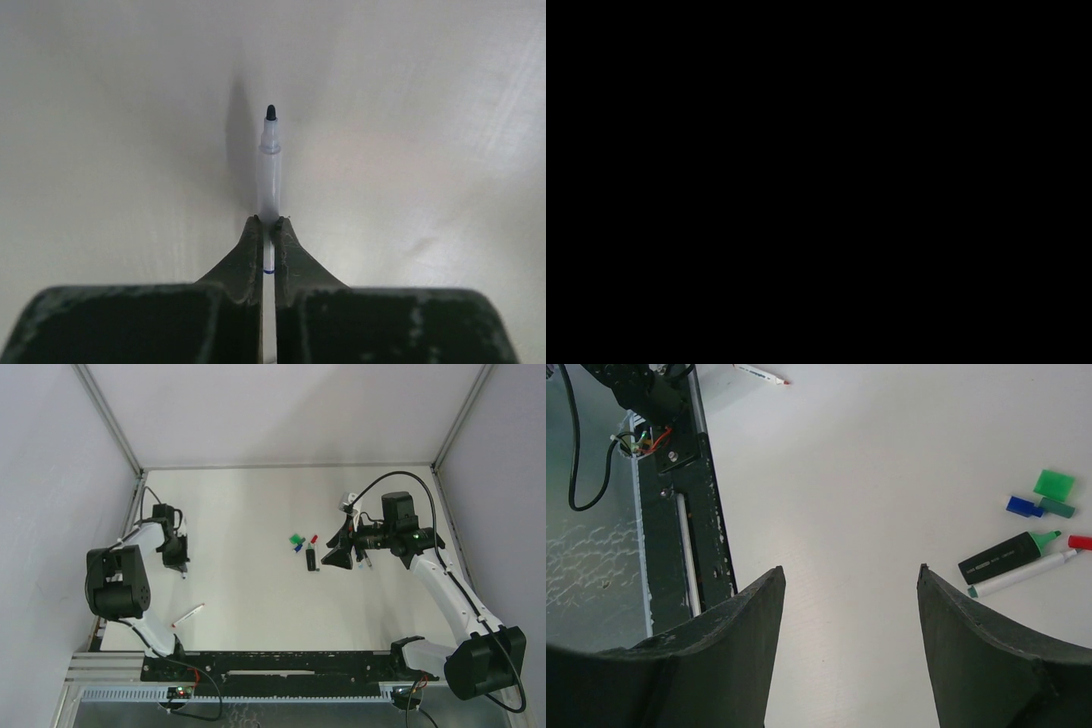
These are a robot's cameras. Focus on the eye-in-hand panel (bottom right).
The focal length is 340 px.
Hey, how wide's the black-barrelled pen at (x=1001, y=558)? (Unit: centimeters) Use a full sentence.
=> The real width of the black-barrelled pen at (x=1001, y=558) is roughly 2.9 cm.
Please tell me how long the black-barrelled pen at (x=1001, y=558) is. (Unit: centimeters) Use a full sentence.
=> The longest visible dimension of the black-barrelled pen at (x=1001, y=558) is 9.9 cm.
